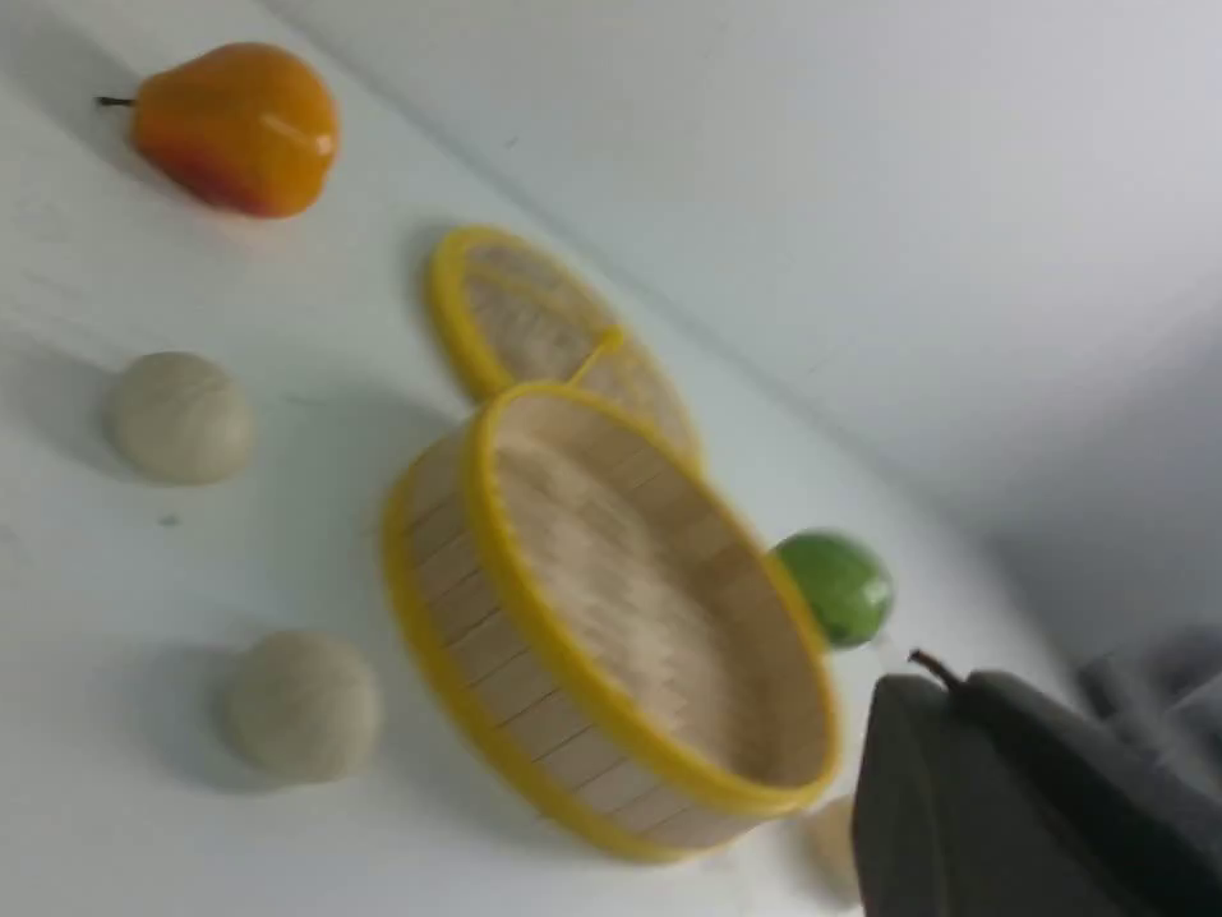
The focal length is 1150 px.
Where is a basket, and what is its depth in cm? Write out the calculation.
Pixel: (479, 651)
Edges: (463, 430), (750, 829)
Apparent span = sqrt((750 - 463)**2 + (829 - 430)**2) = 491 px
Real span ~ 19.1 cm
Distance from the camera = focal length * real span / apparent span = 1150 * 19.1 / 491 = 44.7 cm
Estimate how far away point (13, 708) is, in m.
0.323
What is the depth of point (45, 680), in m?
0.337
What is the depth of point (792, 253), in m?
0.949
